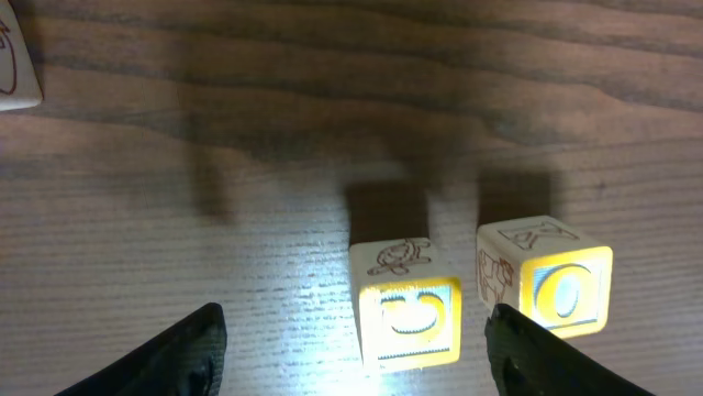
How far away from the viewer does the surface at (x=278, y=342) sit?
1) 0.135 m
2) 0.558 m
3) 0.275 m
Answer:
1
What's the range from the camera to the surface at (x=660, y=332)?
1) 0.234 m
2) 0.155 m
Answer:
2
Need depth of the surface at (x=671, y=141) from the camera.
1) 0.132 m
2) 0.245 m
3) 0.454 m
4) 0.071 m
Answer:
1
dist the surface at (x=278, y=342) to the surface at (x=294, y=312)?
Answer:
0.014 m
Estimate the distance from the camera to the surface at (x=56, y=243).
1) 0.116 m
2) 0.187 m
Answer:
1
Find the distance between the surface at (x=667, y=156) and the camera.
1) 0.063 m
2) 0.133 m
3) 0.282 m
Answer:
2
